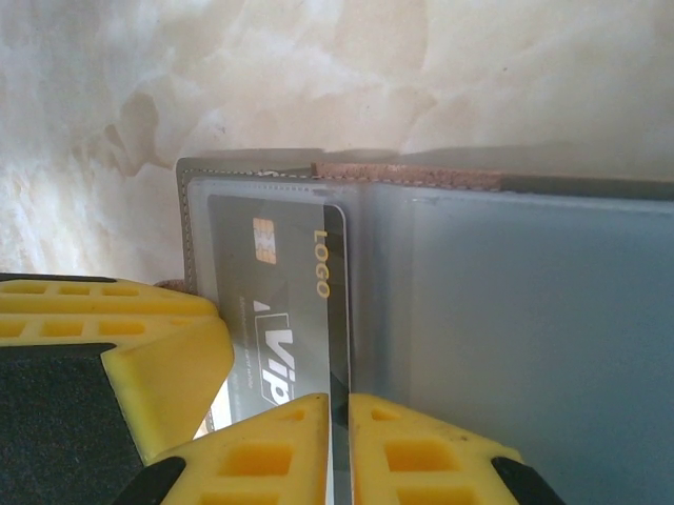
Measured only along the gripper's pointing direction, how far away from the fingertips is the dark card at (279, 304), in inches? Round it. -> Close to 1 inch.
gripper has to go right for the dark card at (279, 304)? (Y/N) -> N
